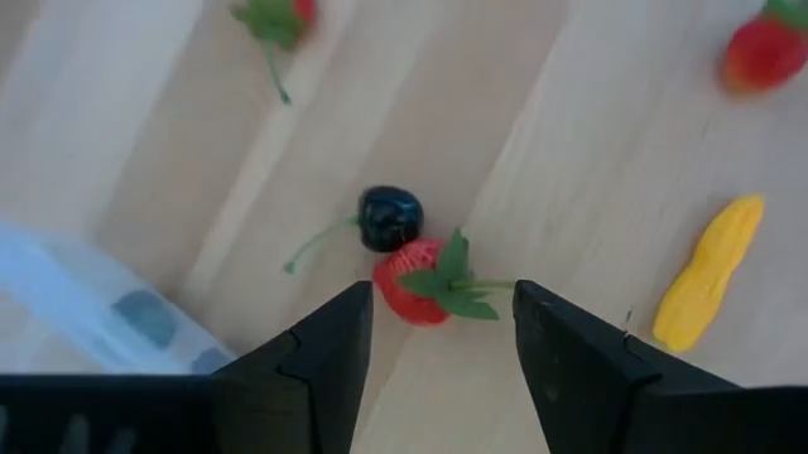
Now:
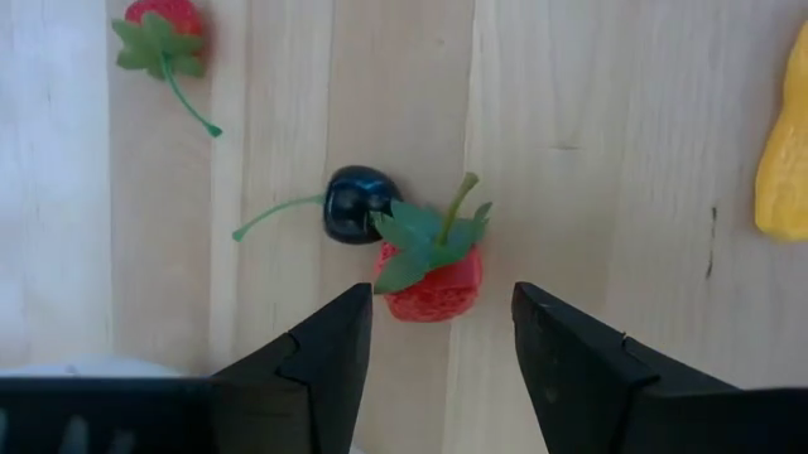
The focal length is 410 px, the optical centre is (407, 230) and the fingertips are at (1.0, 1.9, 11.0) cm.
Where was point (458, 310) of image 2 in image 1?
[430, 321]
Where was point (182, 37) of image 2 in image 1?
[292, 14]
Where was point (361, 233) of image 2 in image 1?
[379, 240]
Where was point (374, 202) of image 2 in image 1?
[402, 218]
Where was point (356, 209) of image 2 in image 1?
[384, 221]
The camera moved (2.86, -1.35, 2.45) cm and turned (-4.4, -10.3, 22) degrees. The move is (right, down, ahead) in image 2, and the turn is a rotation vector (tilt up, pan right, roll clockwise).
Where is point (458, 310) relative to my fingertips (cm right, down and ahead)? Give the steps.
Same point in image 1: (430, 321)
Lens distortion: small
Without the rotation = (430, 321) rotated by (4.4, 10.3, -22) degrees = (530, 262)
Shift in x = 530 - 458 = 72 px
Pixels from centre = 530 - 407 = 123 px
Depth = (focal length * move right - pixels from centre * move ahead) / shift = (410 * 2.86 - 123 * 2.45) / 72 = (1172.6 - 301.35) / 72 = 871.25 / 72 = 12.1 cm
Right of the camera = (x - centre x) * depth / focal length = (458 - 407) * 12.1 / 410 = 1.5 cm
Down from the camera = (y - centre y) * depth / focal length = (310 - 230) * 12.1 / 410 = 2.4 cm
From the fingertips = (right, down, depth) - fingertips = (1.5, 2.4, 12.1) - (1.0, 1.9, 11.0) = (0.5, 0.5, 1.1) cm
Between the fingers? maybe
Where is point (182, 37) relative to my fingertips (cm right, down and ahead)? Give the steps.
Same point in image 1: (292, 14)
Lens distortion: small
Without the rotation = (292, 14) rotated by (4.4, 10.3, -22) degrees = (287, 30)
Shift in x = 287 - 182 = 105 px
Pixels from centre = 287 - 407 = -120 px
Depth = (focal length * move right - pixels from centre * move ahead) / shift = (410 * 2.86 - (-120) * 2.45) / 105 = (1172.6 - (-294)) / 105 = 1466.6 / 105 = 14.0 cm
Right of the camera ≈ -7.8 cm
Down from the camera ≈ -6.7 cm
From the fingertips = (right, down, depth) - fingertips = (-7.8, -6.7, 14.0) - (1.0, 1.9, 11.0) = (-8.8, -8.6, 3.0) cm
Between the fingers? no
